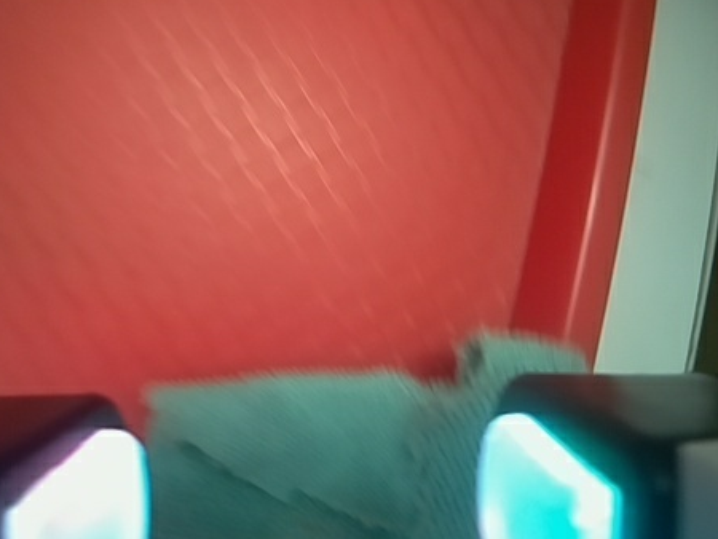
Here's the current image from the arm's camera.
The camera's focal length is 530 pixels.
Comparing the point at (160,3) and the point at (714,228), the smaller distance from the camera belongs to the point at (160,3).
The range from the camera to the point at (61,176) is 13 centimeters.
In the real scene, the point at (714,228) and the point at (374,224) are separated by 11 centimeters, point to point.
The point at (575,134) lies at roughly 15 centimeters from the camera.
